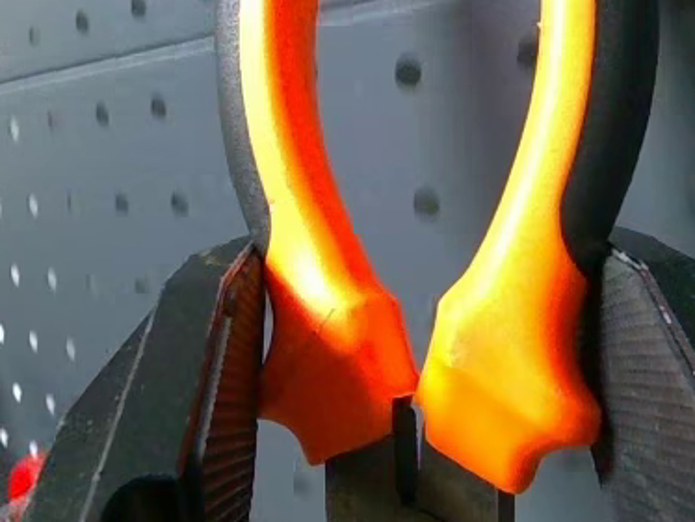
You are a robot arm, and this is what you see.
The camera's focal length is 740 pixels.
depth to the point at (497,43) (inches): 4.8
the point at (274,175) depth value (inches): 3.4
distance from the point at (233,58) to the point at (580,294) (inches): 2.0
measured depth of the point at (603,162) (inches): 3.0
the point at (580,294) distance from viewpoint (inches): 3.2
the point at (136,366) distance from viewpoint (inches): 2.8
